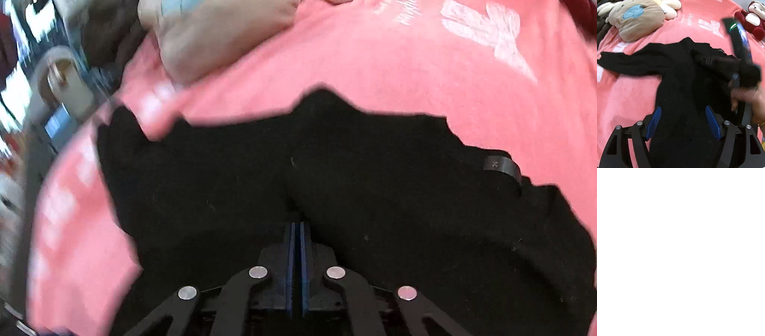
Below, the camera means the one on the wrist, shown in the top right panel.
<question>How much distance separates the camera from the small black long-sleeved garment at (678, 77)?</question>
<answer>about 20.3cm</answer>
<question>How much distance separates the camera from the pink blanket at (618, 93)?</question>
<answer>about 17.2cm</answer>
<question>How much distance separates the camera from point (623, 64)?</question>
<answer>about 20.1cm</answer>
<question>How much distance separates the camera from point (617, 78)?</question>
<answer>about 19.8cm</answer>
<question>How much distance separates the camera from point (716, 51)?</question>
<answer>about 28.6cm</answer>
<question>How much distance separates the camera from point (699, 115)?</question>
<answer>about 16.8cm</answer>
